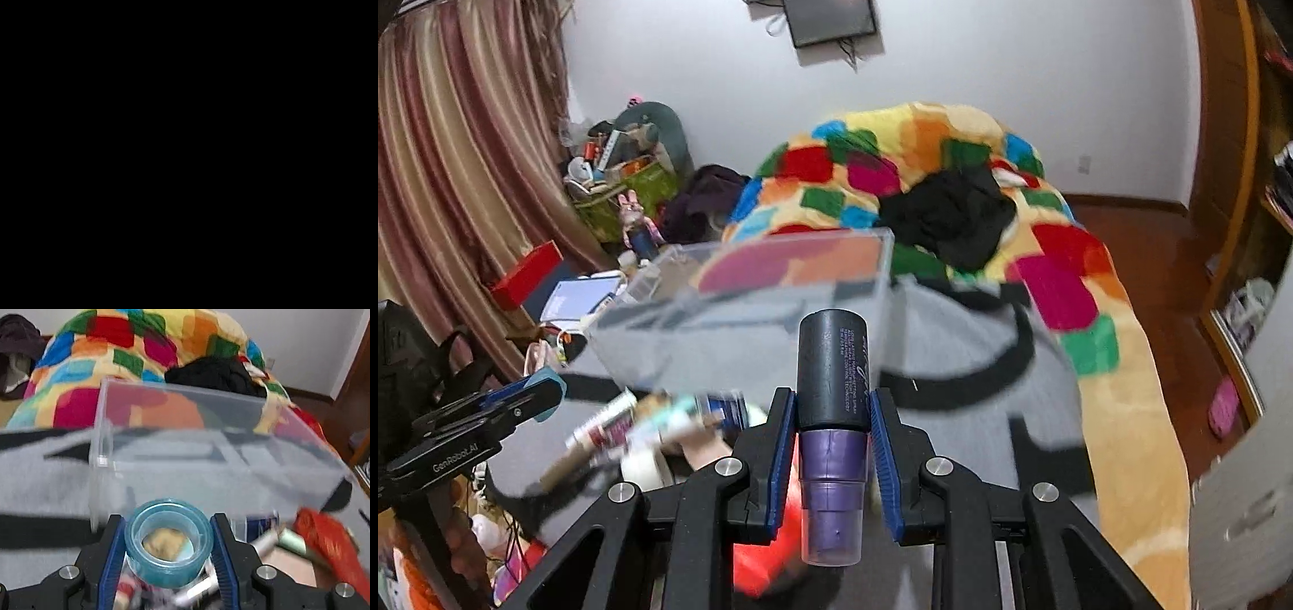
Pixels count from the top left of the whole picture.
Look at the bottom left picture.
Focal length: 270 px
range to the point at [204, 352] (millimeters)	926
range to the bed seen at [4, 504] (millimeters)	200
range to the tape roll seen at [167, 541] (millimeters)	212
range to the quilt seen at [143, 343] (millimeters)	800
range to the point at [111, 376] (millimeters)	634
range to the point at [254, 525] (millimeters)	231
